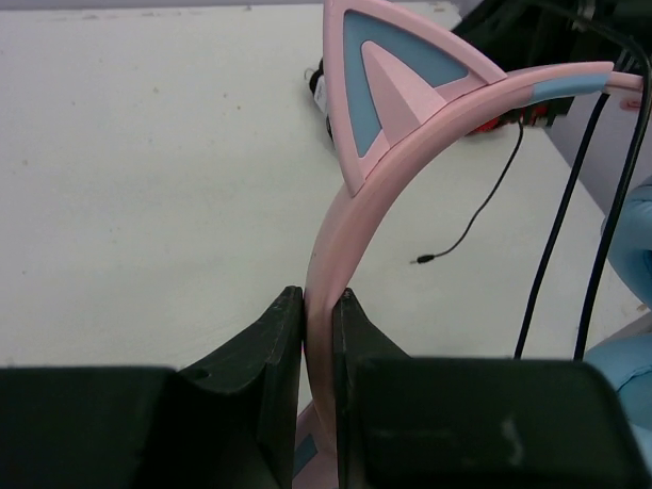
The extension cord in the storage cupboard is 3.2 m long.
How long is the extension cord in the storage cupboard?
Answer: The extension cord in the storage cupboard is 3.2 m long.
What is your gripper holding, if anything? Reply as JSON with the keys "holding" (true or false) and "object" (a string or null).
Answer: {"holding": true, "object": "pink curved headband"}
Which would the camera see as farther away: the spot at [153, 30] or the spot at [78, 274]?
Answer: the spot at [153, 30]
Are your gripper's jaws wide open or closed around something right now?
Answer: My jaws are closed around something.
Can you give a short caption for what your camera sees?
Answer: A robot gripper holds a pink headband with a cat-ear shape above a pale tabletop.
